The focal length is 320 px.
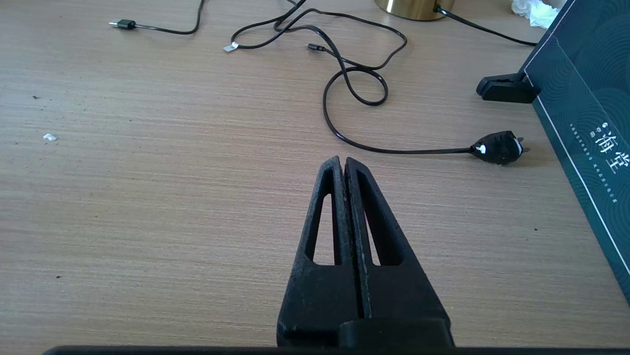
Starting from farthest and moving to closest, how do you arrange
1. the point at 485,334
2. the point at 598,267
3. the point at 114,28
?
the point at 114,28
the point at 598,267
the point at 485,334

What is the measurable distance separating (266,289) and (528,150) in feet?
0.930

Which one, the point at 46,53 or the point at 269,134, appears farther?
the point at 46,53

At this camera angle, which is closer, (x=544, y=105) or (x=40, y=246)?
(x=40, y=246)

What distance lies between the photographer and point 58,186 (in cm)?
26.7

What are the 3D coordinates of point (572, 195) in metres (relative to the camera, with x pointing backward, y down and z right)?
(-0.287, 0.016, 0.233)

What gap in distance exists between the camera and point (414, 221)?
0.864 ft

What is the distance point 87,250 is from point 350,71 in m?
0.306

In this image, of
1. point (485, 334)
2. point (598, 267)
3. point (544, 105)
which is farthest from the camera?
point (544, 105)

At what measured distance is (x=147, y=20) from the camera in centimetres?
41.1

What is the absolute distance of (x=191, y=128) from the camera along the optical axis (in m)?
0.308

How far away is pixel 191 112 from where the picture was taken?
321mm

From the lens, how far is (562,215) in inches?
10.81

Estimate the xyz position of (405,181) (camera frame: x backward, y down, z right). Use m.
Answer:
(-0.285, 0.003, 0.079)

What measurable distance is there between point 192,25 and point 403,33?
27.6cm

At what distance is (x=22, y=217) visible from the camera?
0.250 meters

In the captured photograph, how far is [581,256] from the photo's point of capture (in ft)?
0.832

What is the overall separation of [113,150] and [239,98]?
128 mm

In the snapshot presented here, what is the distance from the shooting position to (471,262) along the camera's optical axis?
0.804ft

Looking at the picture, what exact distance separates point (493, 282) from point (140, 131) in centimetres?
33.3

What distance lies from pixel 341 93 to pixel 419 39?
15.5 cm

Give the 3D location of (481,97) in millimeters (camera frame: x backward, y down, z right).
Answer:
(-355, -91, 185)

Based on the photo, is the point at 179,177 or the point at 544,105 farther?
the point at 544,105
